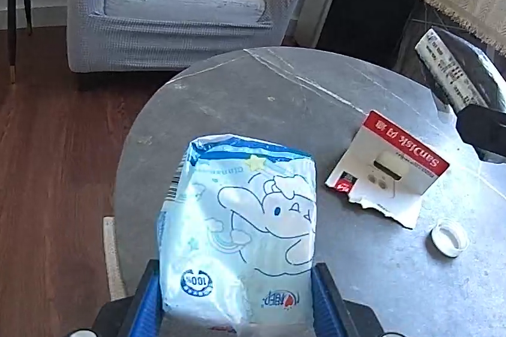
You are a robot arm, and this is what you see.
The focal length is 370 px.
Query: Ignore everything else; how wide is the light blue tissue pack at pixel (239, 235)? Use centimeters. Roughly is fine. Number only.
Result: 5
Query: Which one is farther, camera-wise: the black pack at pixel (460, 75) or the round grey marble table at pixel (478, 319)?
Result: round grey marble table
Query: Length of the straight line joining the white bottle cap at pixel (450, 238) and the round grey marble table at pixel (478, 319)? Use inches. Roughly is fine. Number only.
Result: 3
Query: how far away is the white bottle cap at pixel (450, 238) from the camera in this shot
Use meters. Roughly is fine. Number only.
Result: 0.24
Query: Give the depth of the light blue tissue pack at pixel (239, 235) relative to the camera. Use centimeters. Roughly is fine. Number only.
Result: 12
